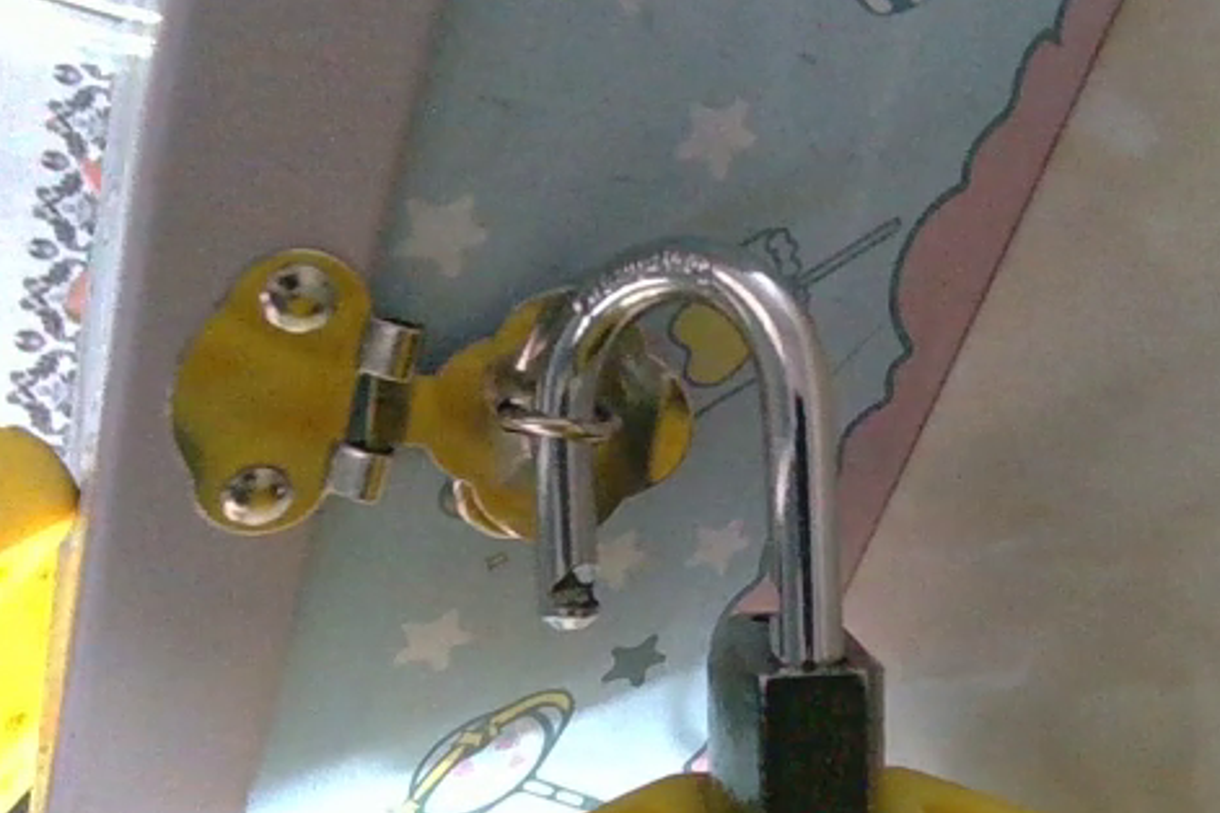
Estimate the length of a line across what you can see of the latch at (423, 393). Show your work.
Physical size ≈ 4.0 cm
Edges: (175, 389), (687, 399)
Size in pixels = √((687 − 175)² + (399 − 389)²) = 512 px
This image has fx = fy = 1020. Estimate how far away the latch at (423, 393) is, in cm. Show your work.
Distance from the camera = focal length × physical size / size in pixels = 1020 × 4.0 / 512 = 8.0 cm
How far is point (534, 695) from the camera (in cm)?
10.8
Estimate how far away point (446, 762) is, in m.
0.108
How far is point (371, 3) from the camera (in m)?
0.066
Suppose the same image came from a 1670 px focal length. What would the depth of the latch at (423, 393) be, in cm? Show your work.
Distance from the camera = focal length × physical size / size in pixels = 1670 × 4.0 / 512 = 13.0 cm
